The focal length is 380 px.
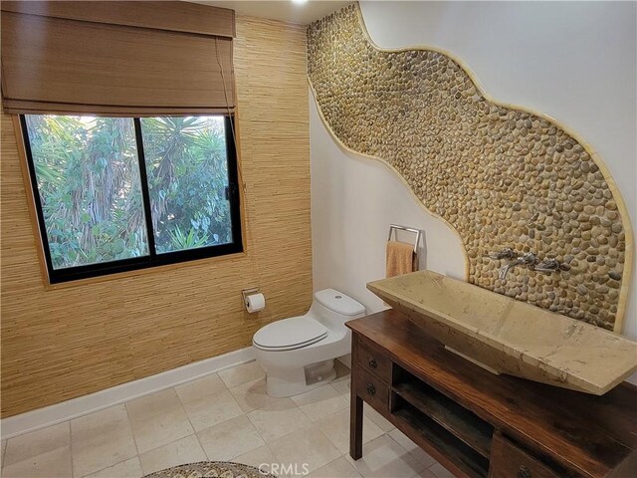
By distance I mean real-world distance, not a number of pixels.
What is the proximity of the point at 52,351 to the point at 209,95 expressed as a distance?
178cm

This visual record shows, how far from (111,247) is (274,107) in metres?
1.39

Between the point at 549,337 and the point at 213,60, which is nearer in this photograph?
the point at 549,337

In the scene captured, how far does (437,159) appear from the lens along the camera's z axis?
1857 millimetres

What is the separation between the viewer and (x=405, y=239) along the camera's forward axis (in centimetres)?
212

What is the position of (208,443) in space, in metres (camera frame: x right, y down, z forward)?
(-0.60, 1.12, 2.08)

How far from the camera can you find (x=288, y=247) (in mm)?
2900

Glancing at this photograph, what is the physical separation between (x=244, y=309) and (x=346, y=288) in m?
0.78

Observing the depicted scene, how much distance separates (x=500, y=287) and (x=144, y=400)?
224 centimetres

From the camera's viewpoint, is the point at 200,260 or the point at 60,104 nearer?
the point at 60,104

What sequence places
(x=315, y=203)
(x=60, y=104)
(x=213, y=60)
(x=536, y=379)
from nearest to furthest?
(x=536, y=379) → (x=60, y=104) → (x=213, y=60) → (x=315, y=203)

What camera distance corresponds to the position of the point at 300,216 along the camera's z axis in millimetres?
2904

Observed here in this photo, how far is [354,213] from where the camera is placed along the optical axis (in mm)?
2473

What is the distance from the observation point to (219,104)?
2412 millimetres

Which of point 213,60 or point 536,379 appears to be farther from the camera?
point 213,60

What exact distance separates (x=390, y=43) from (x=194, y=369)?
241cm

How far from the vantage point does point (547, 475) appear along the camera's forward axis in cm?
108

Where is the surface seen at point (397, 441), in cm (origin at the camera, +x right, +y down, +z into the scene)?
(43, 111, 208)

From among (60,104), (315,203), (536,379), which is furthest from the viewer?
(315,203)

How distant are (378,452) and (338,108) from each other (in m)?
2.03

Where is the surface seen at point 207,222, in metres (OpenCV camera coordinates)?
(-0.77, -0.11, 2.63)

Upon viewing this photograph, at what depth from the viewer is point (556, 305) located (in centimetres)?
147

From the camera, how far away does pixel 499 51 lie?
153cm
